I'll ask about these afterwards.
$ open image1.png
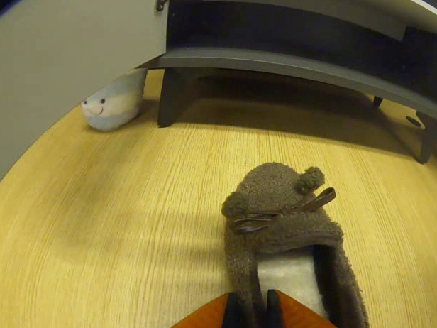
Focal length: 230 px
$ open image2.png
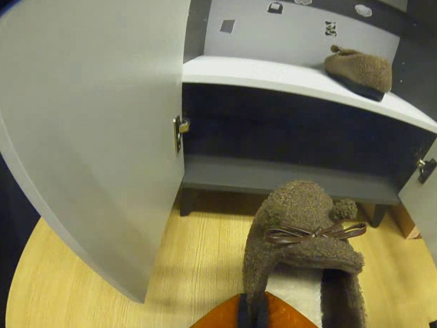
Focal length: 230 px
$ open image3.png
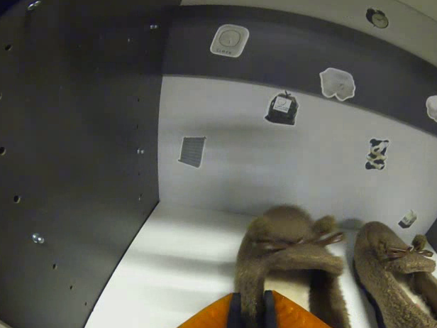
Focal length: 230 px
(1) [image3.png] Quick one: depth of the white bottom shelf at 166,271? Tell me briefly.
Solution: It's 8.7 inches away.
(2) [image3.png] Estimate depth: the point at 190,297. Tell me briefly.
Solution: About 7.6 inches.
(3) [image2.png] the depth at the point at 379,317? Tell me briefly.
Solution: That's 10.9 inches.
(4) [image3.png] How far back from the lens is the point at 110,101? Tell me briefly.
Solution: Looks like 6.9 inches.
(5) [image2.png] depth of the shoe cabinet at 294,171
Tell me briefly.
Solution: I'd estimate 18.8 inches.
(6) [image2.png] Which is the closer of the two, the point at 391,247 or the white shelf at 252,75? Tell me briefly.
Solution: The white shelf at 252,75 is closer.
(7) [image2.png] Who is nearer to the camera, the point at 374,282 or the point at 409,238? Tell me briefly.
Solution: I'd say the point at 374,282.
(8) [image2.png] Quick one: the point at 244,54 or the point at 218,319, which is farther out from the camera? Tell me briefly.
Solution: The point at 244,54 is deeper.
